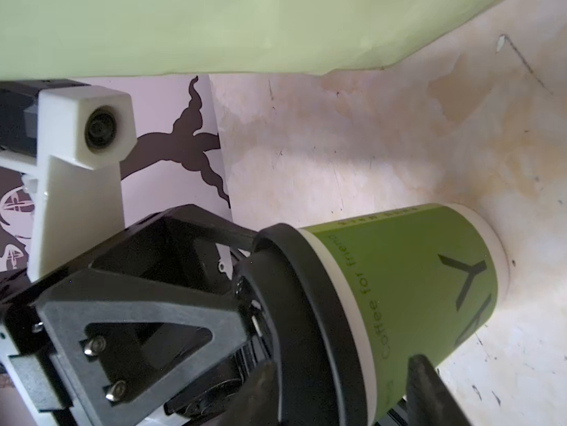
Q: How far into the scene is pixel (353, 107), counting from the camera in inches? Return JSON.
A: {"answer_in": 10.1}
Q: Would you say pixel (283, 379) sits under 6.5 inches away from the camera? Return JSON.
A: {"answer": true}
Q: Camera-to-pixel (365, 316) range in inches? Return JSON.
A: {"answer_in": 4.6}
Q: At what distance from the camera does pixel (379, 349) appear in inches? Return JSON.
A: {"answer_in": 4.6}
Q: Camera-to-pixel (22, 237) range in inches? Return JSON.
A: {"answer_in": 25.8}
Q: camera to pixel (513, 79) distance pls
Give it in inches. Return JSON.
A: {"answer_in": 5.4}
Q: Tell me the distance from the viewpoint to pixel (116, 42). Give it in inches. Return JSON.
A: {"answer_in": 4.2}
